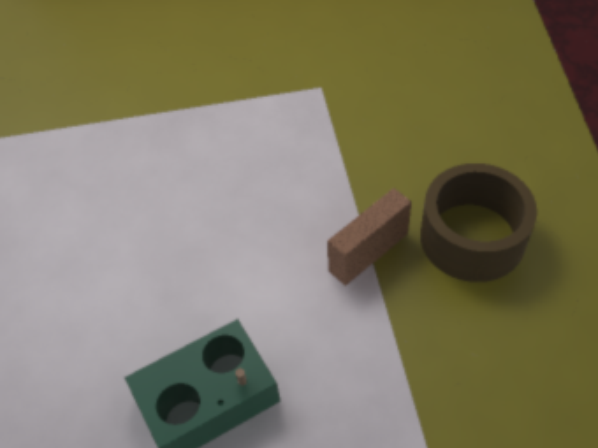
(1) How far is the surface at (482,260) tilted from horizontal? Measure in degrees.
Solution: 90 degrees
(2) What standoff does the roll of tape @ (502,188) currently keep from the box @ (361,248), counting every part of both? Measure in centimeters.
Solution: 1.1 centimetres
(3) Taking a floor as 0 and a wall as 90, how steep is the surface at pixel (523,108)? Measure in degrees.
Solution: 0 degrees
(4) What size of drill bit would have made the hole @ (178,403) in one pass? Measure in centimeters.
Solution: 3.3 centimetres
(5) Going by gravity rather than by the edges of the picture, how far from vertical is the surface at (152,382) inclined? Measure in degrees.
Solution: 90 degrees
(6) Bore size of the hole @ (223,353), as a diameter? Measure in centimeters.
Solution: 3.3 centimetres
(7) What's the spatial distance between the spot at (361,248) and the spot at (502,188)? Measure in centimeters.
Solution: 14.5 centimetres
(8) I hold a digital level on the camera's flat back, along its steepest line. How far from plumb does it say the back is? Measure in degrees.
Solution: 53 degrees
